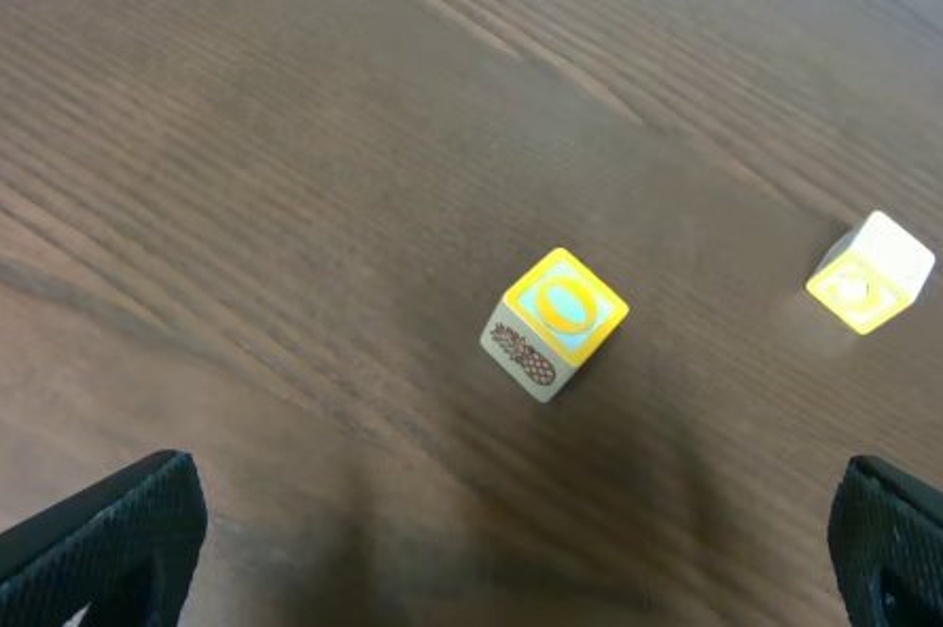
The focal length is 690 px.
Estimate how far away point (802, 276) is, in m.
0.277
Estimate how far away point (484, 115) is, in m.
0.277
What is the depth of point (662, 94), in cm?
31.6
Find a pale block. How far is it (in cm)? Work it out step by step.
Location: (869, 274)
Edges: (837, 317), (909, 231)
Size in the image = sqrt((909 - 837)**2 + (317 - 231)**2) = 112 px
Real size ~ 4.2 cm
Depth = focal length * real size / size in the image = 690 * 4.2 / 112 = 25.9 cm
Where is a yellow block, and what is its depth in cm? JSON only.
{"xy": [552, 323], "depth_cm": 19.6}
